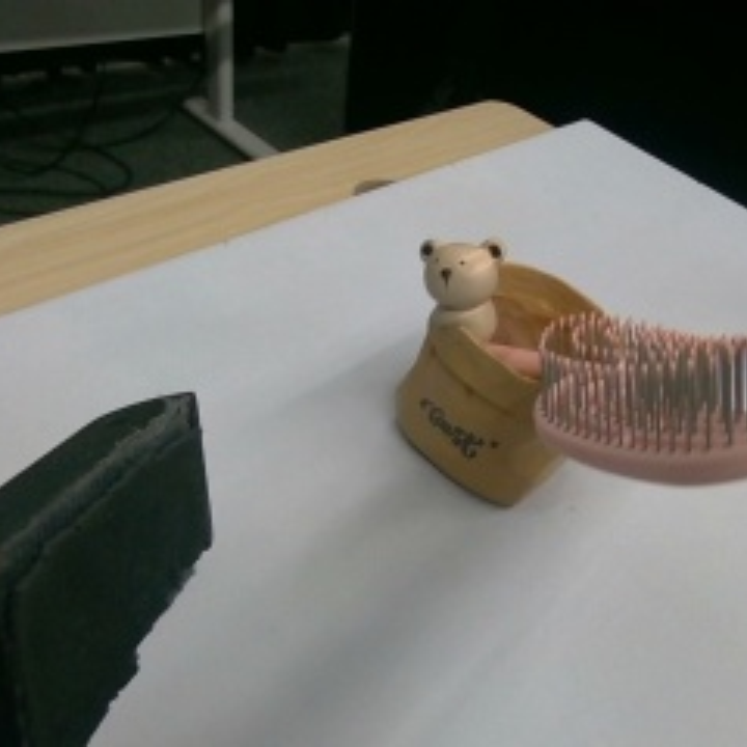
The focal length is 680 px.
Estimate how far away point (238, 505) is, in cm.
26.9
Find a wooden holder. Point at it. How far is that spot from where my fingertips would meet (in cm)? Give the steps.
Where the fingertips would meet: pixel (533, 418), depth ~ 11.4 cm
Wooden holder: pixel (487, 427), depth ~ 26.7 cm
Forward = object depth - fingertip depth = 26.7 - 11.4 = 15.3 cm
Right of the fingertips ~ -0.5 cm
Down from the fingertips ~ 1.4 cm
Total distance = sqrt(forward**2 + right**2 + down**2) = sqrt(15.3**2 + (-0.5)**2 + 1.4**2) = 15.4 cm
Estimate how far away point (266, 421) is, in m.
0.301
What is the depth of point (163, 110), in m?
1.840
